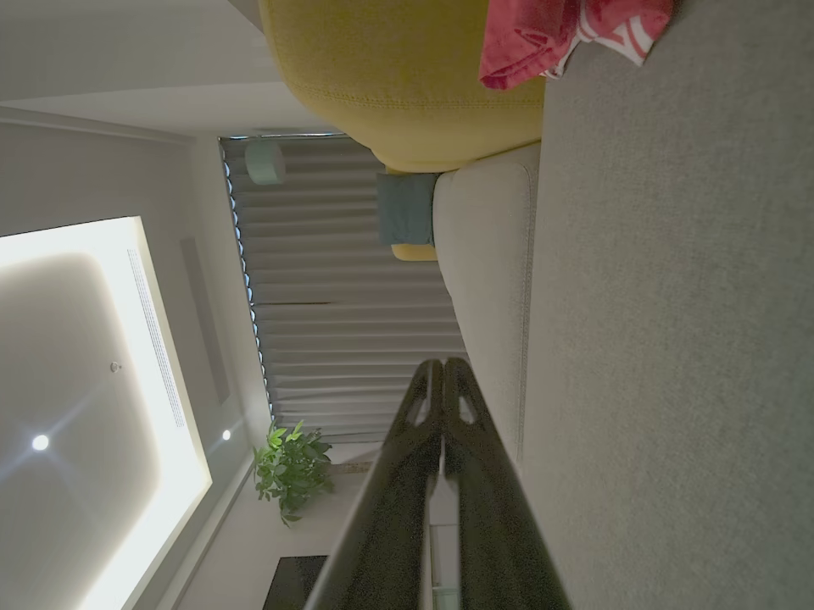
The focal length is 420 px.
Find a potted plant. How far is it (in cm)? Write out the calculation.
Pixel: (290, 468)
Edge pixels: (259, 494), (320, 440)
Span in pixels = √((320 - 259)² + (494 - 440)²) = 81 px
Physical span ≈ 68.0 cm
Distance = focal length × physical span / span in pixels = 420 × 68.0 / 81 = 352.6 cm
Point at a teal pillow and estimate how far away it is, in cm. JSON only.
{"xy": [403, 196], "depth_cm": 272.4}
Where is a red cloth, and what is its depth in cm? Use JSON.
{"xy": [535, 28], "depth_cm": 17.7}
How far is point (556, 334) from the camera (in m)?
0.325
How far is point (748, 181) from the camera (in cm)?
13.9
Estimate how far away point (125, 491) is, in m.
2.804
